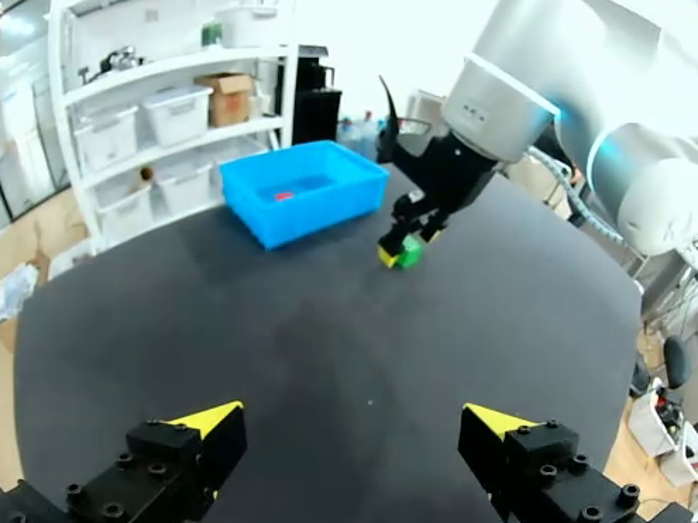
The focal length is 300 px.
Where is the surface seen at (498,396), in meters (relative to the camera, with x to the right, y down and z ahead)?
(0.165, 0.144, 0.271)

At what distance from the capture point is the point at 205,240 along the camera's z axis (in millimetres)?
401

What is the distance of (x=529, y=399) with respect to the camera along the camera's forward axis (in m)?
0.269

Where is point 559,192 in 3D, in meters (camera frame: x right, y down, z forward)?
(1.344, -0.494, 1.543)

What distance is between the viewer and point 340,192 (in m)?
0.425

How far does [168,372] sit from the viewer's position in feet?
0.804

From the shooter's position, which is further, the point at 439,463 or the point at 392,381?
the point at 392,381

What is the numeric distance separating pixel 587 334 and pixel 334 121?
1808 mm

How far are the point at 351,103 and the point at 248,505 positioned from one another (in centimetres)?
246.6

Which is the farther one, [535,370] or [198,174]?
[198,174]

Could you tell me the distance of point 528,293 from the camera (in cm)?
41.0

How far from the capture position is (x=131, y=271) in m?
0.336

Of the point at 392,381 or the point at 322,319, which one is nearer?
the point at 392,381

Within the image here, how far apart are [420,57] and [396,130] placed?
141.2 centimetres

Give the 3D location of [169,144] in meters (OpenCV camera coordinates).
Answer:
(-0.794, -0.551, 1.089)

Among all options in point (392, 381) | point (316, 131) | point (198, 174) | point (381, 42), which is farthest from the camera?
point (381, 42)

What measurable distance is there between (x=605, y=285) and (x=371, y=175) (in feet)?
1.844

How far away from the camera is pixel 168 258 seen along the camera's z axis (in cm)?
36.3

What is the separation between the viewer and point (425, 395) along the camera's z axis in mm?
267

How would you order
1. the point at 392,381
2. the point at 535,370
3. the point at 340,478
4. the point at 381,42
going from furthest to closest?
the point at 381,42 → the point at 535,370 → the point at 392,381 → the point at 340,478

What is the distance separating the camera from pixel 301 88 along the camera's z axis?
5.314 feet

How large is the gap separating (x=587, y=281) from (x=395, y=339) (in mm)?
474

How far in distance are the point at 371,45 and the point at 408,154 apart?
89.45 inches
